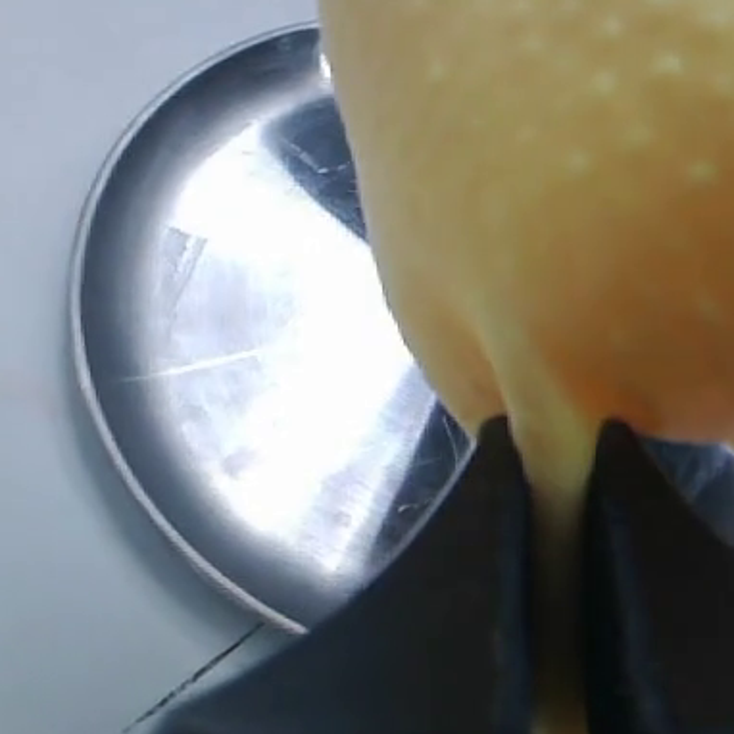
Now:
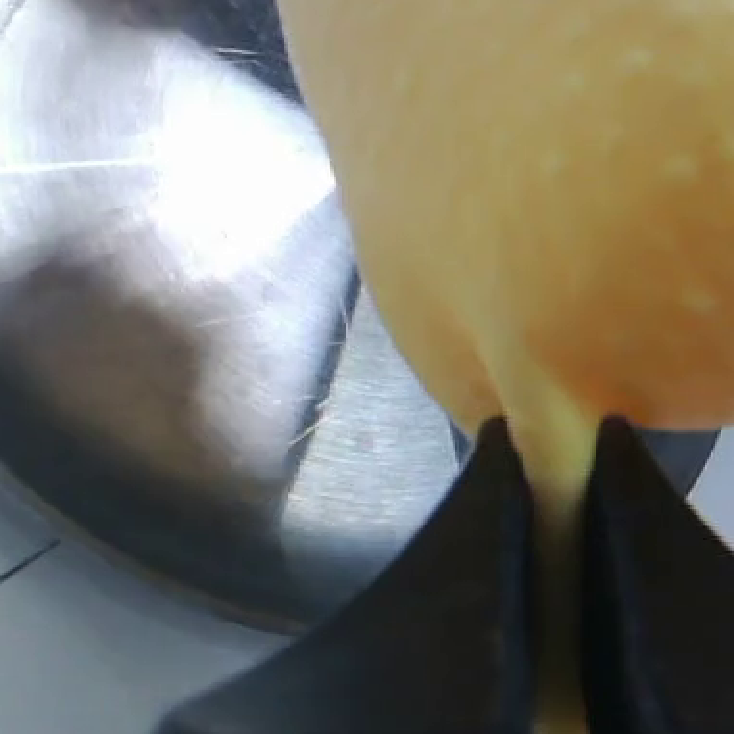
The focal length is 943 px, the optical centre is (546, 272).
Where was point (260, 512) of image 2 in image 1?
hidden
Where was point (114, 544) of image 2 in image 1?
[293, 620]
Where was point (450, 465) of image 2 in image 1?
hidden
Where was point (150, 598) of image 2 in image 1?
hidden
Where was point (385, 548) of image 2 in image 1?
hidden
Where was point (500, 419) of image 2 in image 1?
on the gripper
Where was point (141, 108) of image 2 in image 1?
[287, 308]
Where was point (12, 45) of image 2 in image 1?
[198, 282]
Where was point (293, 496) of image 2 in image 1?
hidden
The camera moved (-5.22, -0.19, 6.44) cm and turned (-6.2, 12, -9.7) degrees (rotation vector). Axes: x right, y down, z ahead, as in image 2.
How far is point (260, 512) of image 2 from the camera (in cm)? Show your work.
In image 1: hidden, so can't triangulate
Estimated depth ≈ 21.2 cm
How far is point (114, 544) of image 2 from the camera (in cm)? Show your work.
In image 1: (293, 620)
Lens distortion: small
Without the rotation = (293, 620) rotated by (6.2, -12, 9.7) degrees = (27, 467)
Shift in x = 27 - 114 = -87 px
Pixels from centre = 27 - 546 = -519 px
Depth = (focal length * move right - pixels from centre * move ahead) / shift = (943 * (-5.22) - (-519) * 6.44) / (-87) = (-4922.46 - (-3342.36)) / (-87) = -1580.1 / (-87) = 18.2 cm
